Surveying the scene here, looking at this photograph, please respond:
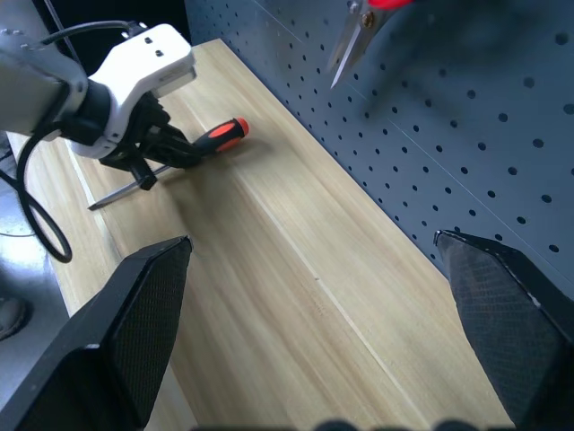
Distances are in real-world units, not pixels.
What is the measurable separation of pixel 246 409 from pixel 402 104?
0.833ft

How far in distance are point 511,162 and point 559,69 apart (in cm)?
5.9

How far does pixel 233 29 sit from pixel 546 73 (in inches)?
15.04

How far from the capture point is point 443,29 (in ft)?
0.692

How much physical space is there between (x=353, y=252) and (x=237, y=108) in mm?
224

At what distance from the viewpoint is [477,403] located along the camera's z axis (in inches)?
10.35

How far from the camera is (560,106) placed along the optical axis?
0.587 ft

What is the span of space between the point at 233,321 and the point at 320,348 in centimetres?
7.3

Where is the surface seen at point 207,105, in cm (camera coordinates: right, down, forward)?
(-8.9, -13.1, 42.3)

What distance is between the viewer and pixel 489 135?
22.0 centimetres

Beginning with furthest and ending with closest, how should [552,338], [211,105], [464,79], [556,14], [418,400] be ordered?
[211,105] > [418,400] > [464,79] > [556,14] > [552,338]

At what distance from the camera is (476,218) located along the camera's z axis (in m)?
0.258

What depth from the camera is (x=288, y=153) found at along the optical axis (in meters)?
0.387

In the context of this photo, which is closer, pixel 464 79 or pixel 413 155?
pixel 464 79

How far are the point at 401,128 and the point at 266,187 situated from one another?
142 millimetres

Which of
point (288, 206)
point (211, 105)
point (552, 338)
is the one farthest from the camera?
point (211, 105)

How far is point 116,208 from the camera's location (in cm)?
34.1

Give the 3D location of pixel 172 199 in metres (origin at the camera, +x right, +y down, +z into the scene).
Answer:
(-0.108, -0.015, 0.349)

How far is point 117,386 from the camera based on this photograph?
6.2 centimetres

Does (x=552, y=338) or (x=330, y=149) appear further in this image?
(x=330, y=149)

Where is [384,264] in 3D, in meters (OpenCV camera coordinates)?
(0.092, 0.044, 0.320)

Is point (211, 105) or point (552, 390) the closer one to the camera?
point (552, 390)

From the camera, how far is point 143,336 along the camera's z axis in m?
0.071
